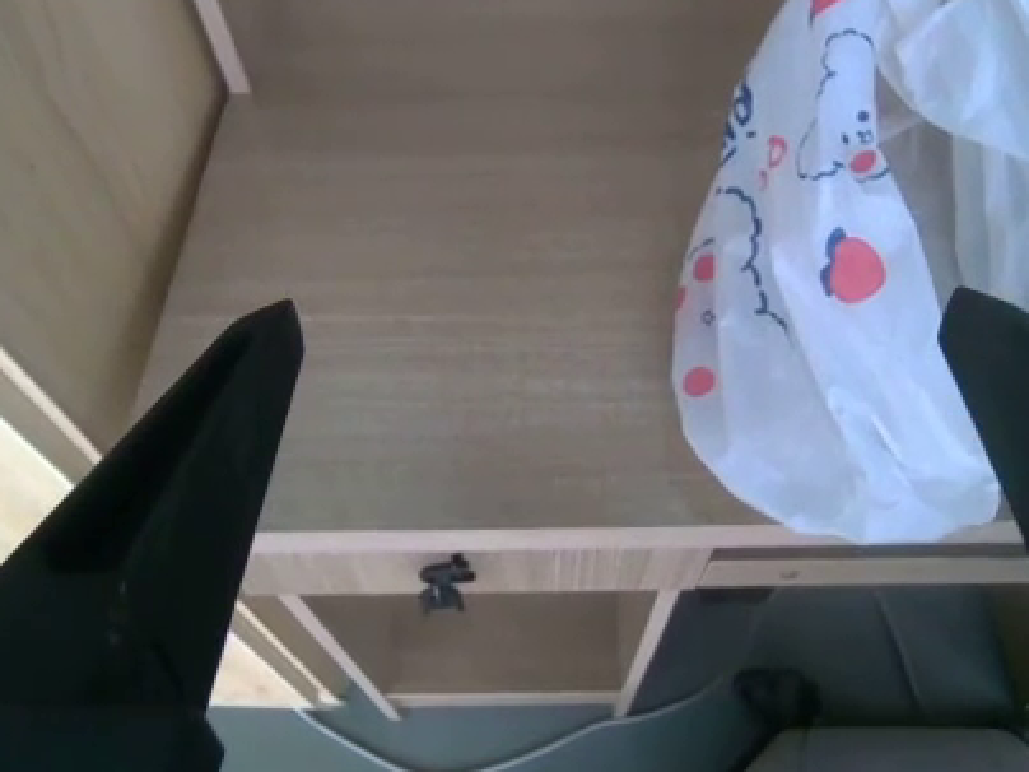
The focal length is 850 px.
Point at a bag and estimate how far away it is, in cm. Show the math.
Position in the image: (826, 421)
Edge pixels: (787, 3), (983, 519)
Size in pixels = sqrt((983 - 787)^2 + (519 - 3)^2) = 552 px
Actual size ≈ 25.3 cm
Distance from the camera = focal length * actual size / size in pixels = 850 * 25.3 / 552 = 39.0 cm
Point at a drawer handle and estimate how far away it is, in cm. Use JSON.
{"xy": [447, 574], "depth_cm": 46.1}
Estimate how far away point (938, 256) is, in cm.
51.9
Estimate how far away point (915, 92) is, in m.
0.507
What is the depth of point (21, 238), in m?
0.404
